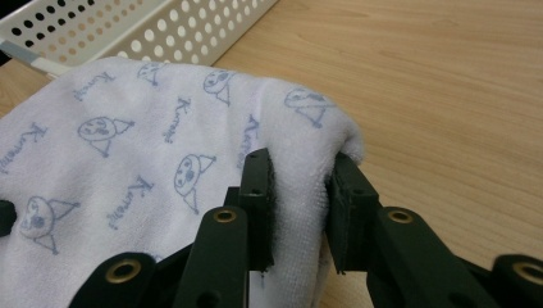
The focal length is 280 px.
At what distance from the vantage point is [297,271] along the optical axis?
0.081 meters

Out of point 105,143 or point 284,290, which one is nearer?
point 284,290

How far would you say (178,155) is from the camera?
13.0cm

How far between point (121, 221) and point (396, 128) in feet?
0.604

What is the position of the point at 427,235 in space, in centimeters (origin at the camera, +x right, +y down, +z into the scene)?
(3.5, 1.8, 6.2)

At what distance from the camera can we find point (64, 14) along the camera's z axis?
33.7cm

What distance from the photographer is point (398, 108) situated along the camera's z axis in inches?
8.44

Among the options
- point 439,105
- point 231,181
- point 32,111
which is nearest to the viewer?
point 231,181

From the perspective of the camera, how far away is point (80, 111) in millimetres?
154

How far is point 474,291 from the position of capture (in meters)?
0.047

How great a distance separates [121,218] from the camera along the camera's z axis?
117 millimetres

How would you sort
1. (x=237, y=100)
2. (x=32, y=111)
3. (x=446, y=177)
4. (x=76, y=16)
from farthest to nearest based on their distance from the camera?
(x=76, y=16), (x=446, y=177), (x=32, y=111), (x=237, y=100)

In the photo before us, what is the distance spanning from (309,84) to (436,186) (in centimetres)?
13.4

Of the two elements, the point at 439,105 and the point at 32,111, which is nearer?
the point at 32,111

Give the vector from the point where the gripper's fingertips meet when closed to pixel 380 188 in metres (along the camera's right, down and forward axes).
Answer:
(0.063, 0.016, 0.068)

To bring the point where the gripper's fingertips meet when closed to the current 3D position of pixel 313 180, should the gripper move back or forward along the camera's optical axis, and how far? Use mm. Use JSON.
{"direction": "back", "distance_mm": 28}

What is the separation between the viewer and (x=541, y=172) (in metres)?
0.164

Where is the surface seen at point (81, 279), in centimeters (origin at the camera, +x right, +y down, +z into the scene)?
(-7.5, 5.0, 11.0)

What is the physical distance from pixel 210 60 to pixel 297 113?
22.8 centimetres

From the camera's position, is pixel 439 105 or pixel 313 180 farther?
pixel 439 105

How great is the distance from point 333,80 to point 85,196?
20.5 centimetres

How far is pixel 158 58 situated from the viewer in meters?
0.243

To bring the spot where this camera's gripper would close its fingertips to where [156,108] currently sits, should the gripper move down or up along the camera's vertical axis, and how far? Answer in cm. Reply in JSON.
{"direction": "up", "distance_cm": 3.1}

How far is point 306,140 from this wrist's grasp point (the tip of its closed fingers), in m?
0.026

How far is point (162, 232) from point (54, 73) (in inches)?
6.69

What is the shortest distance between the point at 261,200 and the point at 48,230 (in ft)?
0.328

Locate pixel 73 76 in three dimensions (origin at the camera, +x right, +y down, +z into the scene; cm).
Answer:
(-12.1, -4.7, 16.9)
